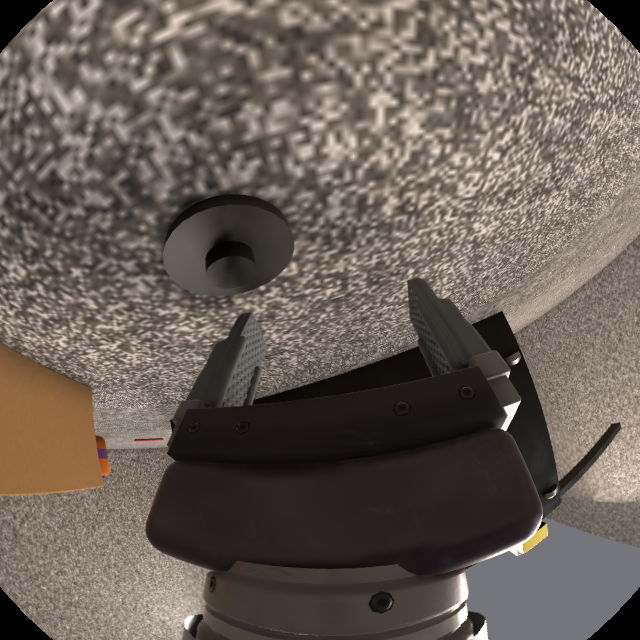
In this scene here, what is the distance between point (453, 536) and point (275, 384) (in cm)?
45.8

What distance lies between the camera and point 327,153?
0.299ft

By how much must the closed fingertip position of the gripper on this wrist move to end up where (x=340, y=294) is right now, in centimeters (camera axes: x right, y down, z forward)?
(1.0, -1.9, 6.0)

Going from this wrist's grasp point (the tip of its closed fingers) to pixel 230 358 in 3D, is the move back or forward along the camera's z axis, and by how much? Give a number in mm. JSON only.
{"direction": "back", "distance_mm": 39}

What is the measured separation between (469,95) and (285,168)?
96mm

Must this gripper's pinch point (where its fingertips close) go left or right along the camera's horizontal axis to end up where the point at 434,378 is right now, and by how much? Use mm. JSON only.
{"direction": "right", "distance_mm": 24}

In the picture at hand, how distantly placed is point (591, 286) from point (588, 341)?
45.8 cm

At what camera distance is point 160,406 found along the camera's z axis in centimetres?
39.7

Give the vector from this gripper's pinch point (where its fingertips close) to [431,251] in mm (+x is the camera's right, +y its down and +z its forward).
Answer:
(85, -54, 37)

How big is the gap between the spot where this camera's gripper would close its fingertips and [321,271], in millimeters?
37

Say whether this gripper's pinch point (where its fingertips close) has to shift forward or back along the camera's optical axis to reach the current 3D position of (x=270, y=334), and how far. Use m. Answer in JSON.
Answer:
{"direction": "forward", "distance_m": 0.092}

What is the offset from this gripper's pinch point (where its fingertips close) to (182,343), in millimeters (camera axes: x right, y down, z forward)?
(-133, 24, 51)

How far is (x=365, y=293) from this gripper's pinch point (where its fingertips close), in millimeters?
83

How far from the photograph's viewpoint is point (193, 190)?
0.284 ft

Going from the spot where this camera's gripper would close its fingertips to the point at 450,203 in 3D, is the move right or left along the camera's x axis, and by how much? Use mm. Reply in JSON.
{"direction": "right", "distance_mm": 79}

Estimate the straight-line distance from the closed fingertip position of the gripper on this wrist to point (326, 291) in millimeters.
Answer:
52

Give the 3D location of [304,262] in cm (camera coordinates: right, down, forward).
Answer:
(-1.0, -3.7, 15.8)

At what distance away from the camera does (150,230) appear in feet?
0.31

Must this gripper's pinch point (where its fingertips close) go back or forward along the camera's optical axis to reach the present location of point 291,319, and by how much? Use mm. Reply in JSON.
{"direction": "forward", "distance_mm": 76}

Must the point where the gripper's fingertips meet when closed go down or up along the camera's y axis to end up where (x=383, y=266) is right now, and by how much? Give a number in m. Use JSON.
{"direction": "up", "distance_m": 0.039}
